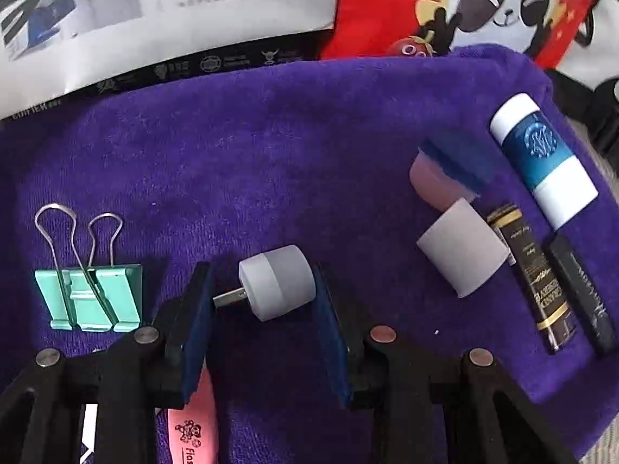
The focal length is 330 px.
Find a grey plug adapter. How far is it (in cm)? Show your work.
Position in the image: (276, 290)
Edges: (251, 256), (275, 318)
Size in pixels = √((275 − 251)² + (318 − 256)²) = 66 px
Actual size ≈ 2.3 cm
Depth = focal length × actual size ÷ size in pixels = 330 × 2.3 ÷ 66 = 11.5 cm
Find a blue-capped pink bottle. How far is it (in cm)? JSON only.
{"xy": [445, 167], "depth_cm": 12.5}
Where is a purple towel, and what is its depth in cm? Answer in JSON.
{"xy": [242, 147], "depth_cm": 15.6}
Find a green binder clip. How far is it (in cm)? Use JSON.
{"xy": [87, 294], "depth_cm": 10.7}
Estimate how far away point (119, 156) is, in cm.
14.3
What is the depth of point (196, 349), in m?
0.083
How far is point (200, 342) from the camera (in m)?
0.087
